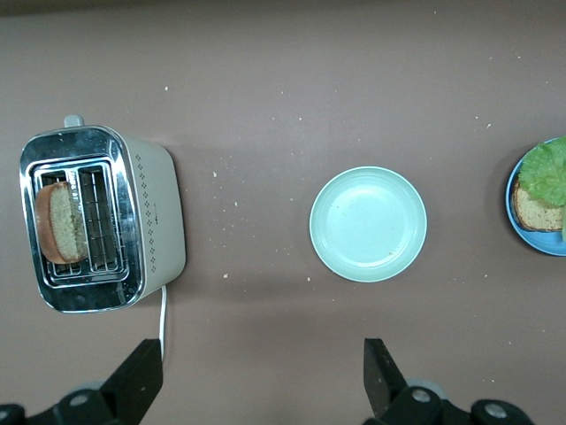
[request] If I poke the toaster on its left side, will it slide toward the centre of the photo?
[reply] Yes.
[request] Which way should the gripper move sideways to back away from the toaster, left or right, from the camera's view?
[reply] Right.
